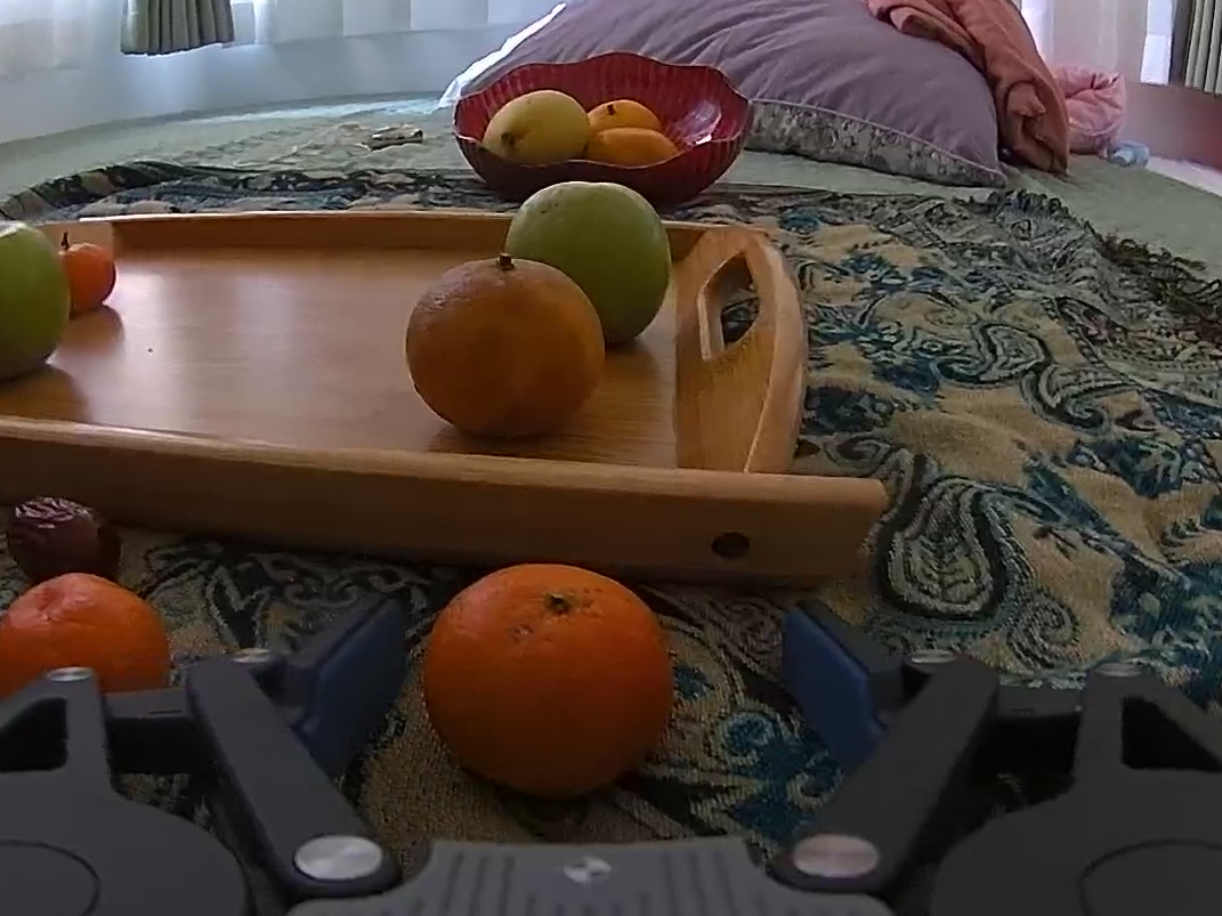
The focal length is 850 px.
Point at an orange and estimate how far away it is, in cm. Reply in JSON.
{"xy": [547, 667], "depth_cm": 11.9}
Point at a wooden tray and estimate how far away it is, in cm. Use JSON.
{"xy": [236, 395], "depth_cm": 25.3}
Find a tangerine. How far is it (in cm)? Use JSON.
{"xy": [90, 270], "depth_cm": 31.6}
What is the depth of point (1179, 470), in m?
0.220
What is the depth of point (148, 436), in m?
0.182
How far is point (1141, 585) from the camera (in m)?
0.164
